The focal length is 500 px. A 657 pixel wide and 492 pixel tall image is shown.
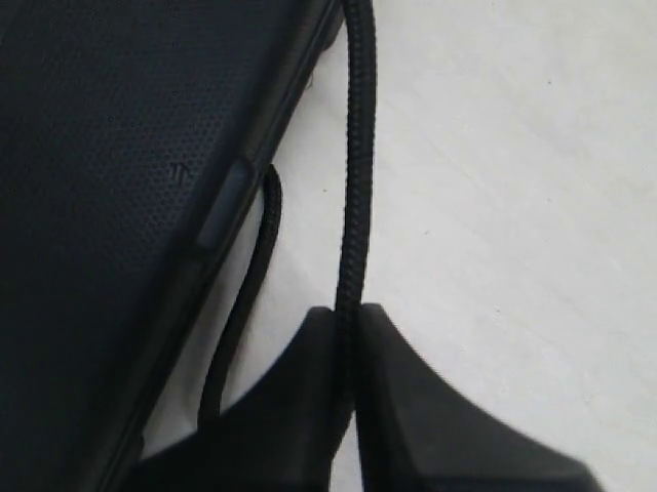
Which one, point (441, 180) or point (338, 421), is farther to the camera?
point (441, 180)

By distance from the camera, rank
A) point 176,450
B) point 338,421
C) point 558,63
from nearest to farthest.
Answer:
point 176,450 → point 338,421 → point 558,63

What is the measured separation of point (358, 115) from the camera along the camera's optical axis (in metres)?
0.124

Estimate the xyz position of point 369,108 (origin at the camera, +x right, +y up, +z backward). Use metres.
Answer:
(0.010, 0.029, -0.123)

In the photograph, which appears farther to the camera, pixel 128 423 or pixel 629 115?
pixel 629 115

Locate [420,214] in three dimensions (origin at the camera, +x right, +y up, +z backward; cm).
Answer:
(3.6, 0.4, -19.8)

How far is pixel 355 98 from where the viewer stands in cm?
12.4

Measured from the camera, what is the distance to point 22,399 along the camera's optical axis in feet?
0.371

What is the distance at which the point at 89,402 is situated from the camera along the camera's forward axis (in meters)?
0.116

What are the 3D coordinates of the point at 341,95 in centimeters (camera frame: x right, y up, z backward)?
(0.6, 5.2, -20.2)

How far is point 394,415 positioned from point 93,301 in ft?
0.263

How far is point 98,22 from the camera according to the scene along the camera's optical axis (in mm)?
127

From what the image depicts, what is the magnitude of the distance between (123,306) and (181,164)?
0.120ft

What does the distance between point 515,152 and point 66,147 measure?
0.165 m

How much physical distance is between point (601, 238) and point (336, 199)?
11.0 cm

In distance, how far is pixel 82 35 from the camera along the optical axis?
12.6 centimetres

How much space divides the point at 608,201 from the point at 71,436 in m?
0.207

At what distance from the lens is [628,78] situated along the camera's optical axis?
224 mm

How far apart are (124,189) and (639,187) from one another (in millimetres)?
202

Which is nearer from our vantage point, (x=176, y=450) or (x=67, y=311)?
(x=176, y=450)

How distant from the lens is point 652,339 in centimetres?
20.3

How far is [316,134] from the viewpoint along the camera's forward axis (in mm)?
197

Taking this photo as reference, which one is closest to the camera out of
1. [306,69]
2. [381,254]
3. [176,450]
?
[176,450]
